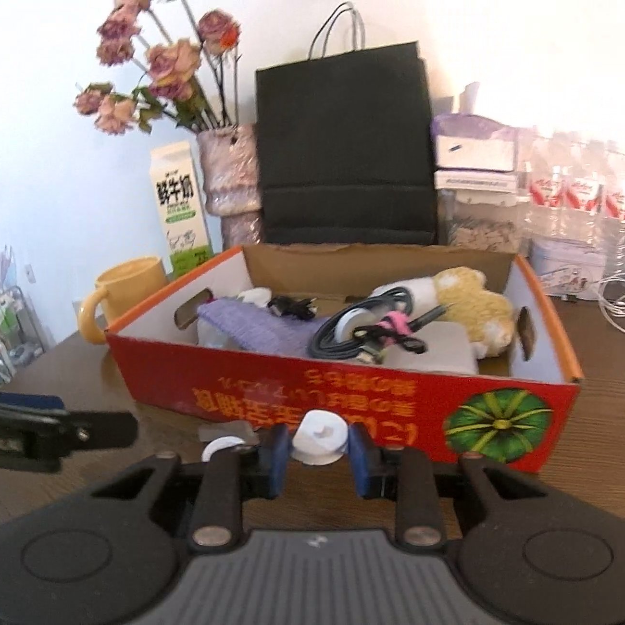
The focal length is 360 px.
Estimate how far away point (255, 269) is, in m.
0.442
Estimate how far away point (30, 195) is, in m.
0.940
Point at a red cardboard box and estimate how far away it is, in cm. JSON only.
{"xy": [508, 413], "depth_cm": 16.5}
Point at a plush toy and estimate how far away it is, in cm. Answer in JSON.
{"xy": [486, 315], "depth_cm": 26.6}
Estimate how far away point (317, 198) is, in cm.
48.8
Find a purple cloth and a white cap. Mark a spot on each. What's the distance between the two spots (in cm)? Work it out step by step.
Purple cloth: at (251, 326), depth: about 26.6 cm
White cap: at (321, 435), depth: about 12.7 cm
Difference in the image plane: about 7.0 cm
Depth difference = 26.6 - 12.7 = 13.9 cm
Total distance = sqrt(difference in the image plane^2 + depth difference^2) = sqrt(7.0^2 + 13.9^2) = 15.6 cm
